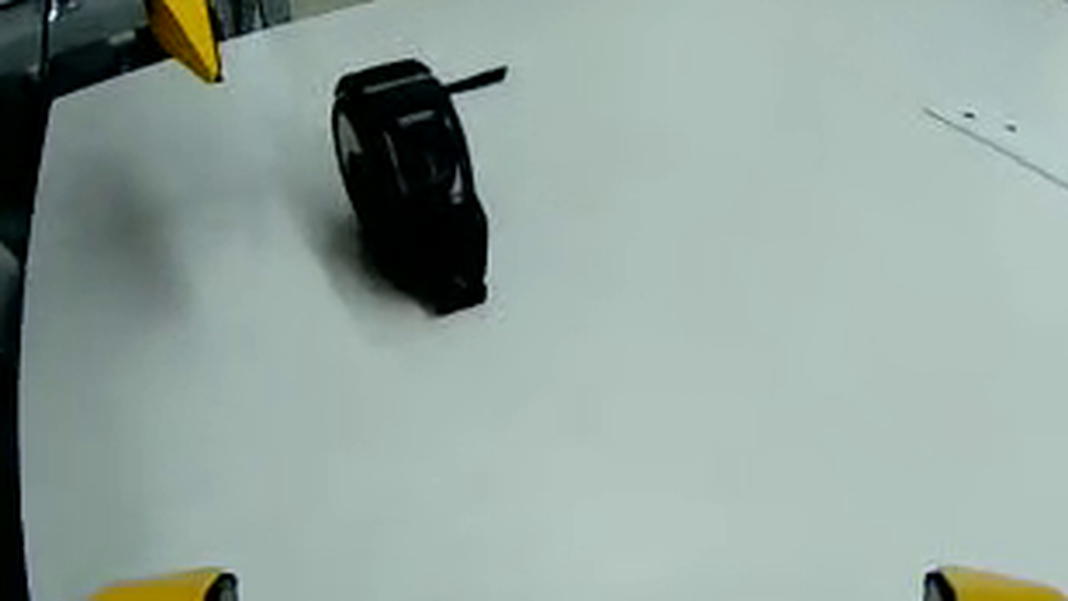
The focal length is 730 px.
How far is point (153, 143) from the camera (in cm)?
43.5
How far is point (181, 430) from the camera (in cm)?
24.3
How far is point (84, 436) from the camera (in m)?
0.23
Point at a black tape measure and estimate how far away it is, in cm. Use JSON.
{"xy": [402, 143], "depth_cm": 28.4}
